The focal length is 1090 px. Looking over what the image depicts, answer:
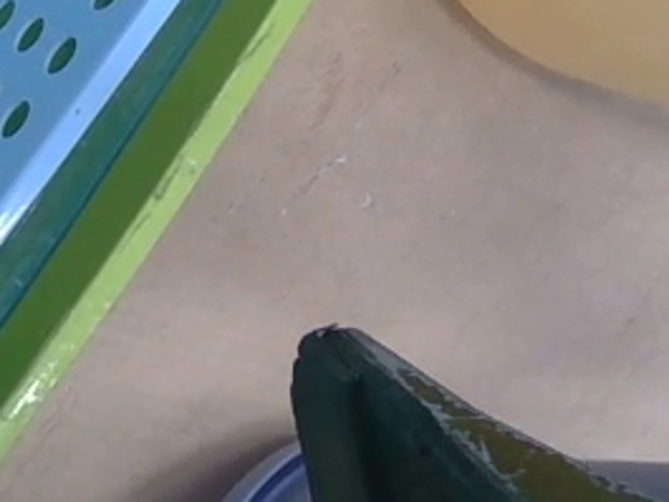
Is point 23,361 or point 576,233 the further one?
point 576,233

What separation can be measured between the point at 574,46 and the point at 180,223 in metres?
0.131

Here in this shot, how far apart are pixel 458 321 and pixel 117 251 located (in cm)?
20.9

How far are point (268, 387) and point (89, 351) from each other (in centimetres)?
7.1

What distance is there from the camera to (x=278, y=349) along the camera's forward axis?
378mm

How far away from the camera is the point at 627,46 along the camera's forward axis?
31.9cm

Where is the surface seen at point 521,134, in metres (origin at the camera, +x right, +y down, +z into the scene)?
(0.065, -0.043, 0.416)

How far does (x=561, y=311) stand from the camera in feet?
1.496

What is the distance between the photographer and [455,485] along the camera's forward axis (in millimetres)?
96

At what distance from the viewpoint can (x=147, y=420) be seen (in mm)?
355

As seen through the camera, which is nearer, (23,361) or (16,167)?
(16,167)

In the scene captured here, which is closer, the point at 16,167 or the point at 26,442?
the point at 16,167

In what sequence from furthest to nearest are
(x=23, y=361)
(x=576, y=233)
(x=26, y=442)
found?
(x=576, y=233)
(x=26, y=442)
(x=23, y=361)

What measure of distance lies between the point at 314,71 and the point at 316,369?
225mm

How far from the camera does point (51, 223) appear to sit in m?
0.200

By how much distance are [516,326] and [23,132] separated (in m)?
0.285

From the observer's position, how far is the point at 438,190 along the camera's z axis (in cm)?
40.0

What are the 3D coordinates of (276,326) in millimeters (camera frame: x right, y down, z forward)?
(-21, 25, 375)

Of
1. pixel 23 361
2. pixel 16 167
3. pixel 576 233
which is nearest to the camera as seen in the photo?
pixel 16 167

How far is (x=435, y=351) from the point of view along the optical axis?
42.2 cm

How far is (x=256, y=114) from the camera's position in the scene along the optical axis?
346 millimetres

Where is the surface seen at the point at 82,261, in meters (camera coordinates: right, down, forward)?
(-0.056, 0.002, 0.237)
